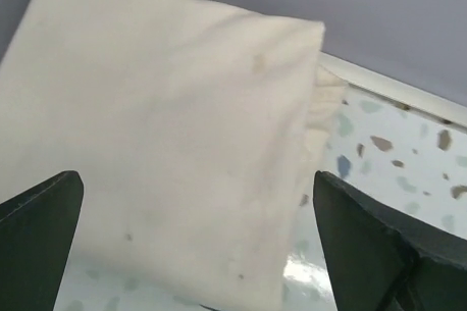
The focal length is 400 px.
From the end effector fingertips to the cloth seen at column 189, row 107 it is 15.6 cm.
